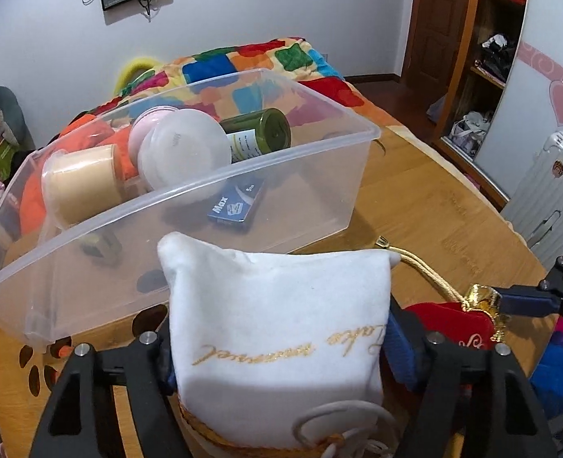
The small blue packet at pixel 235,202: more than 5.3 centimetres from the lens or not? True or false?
true
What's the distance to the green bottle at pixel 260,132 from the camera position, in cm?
16.8
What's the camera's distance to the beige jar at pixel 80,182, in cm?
14.3
